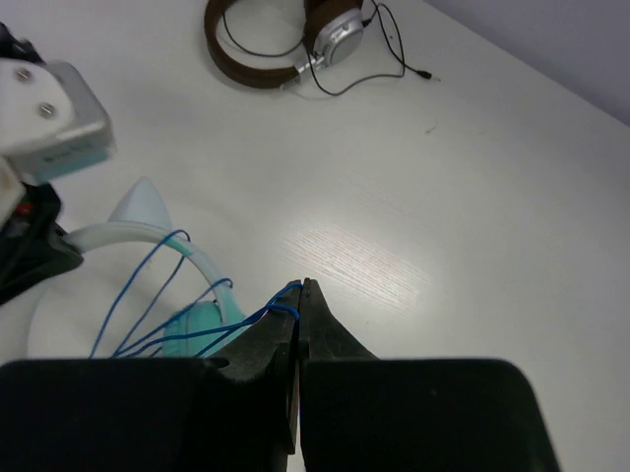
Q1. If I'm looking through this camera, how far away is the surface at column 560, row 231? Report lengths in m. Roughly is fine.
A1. Around 0.53 meters.

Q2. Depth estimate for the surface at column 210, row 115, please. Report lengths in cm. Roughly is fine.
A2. I'd estimate 46 centimeters.

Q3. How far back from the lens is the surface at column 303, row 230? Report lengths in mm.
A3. Close to 454 millimeters.

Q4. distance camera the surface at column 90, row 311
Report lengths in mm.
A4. I'd say 393 millimeters.

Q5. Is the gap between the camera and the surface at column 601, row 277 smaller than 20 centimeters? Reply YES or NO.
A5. NO.

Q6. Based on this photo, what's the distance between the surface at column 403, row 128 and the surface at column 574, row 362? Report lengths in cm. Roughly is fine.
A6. I'd say 37 centimeters.

